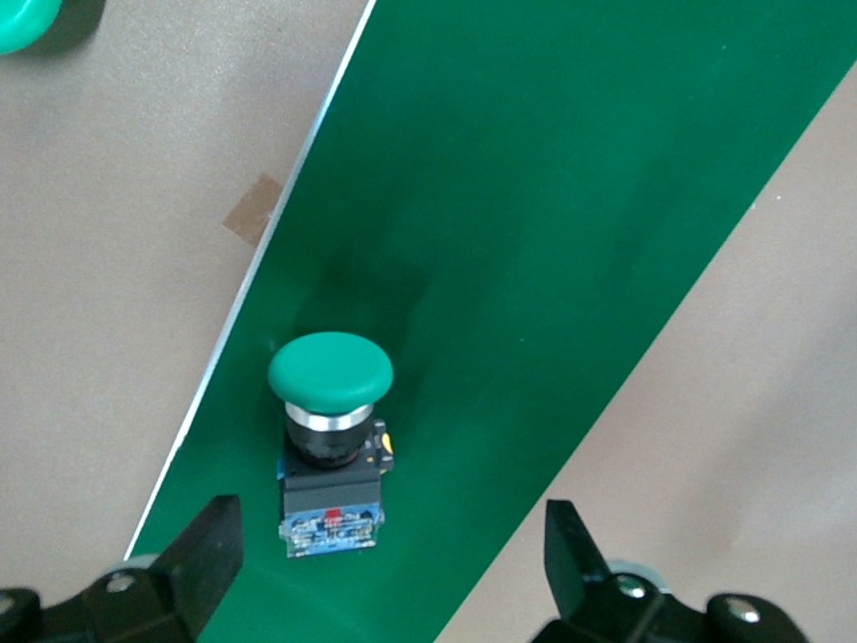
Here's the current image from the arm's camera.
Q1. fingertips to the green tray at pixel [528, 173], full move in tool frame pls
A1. 42 mm right, then 107 mm up, then 15 mm forward

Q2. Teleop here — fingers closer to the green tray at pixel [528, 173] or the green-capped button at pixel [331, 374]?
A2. the green-capped button

